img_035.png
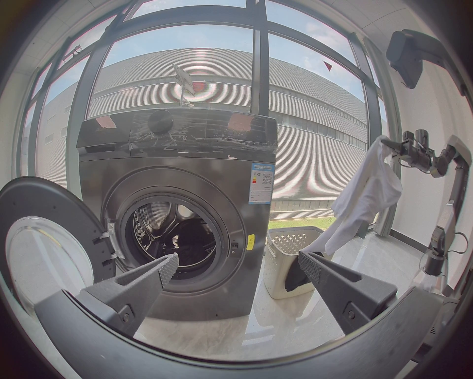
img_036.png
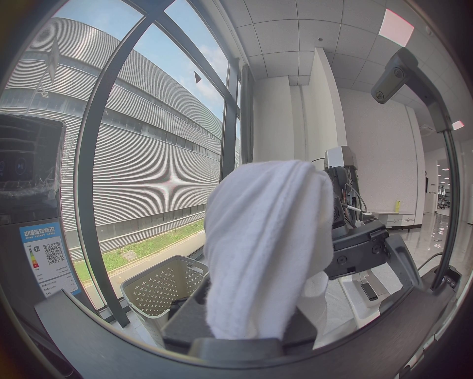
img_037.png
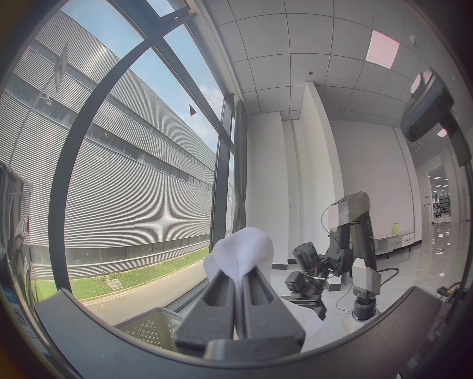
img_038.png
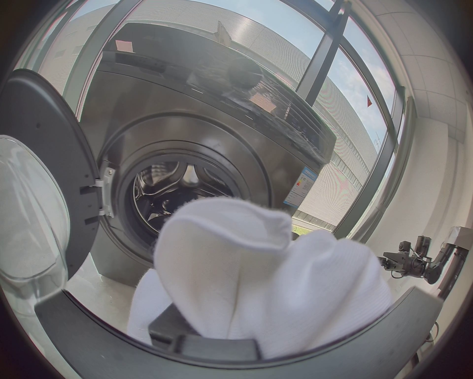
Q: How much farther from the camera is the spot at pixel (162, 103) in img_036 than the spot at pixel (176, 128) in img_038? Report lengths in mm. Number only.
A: 505
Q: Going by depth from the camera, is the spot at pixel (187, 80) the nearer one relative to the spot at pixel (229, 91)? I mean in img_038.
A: Yes.
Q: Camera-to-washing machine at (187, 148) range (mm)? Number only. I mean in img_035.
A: 277
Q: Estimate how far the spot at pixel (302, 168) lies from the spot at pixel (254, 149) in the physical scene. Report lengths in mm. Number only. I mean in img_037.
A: 882
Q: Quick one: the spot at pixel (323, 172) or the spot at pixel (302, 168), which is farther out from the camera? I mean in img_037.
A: spot at pixel (302, 168)
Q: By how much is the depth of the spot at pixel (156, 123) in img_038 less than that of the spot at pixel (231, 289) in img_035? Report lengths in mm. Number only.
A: 218
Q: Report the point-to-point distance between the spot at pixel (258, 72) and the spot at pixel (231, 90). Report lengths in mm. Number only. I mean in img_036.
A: 927
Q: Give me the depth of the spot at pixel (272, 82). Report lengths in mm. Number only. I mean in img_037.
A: 1643
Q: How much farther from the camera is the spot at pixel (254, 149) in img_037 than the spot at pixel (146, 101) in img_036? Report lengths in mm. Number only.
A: 1517
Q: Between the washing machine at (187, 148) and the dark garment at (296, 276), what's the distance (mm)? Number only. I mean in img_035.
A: 650
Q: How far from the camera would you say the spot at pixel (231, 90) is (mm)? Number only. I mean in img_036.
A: 1453
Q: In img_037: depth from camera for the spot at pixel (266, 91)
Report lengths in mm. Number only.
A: 1800
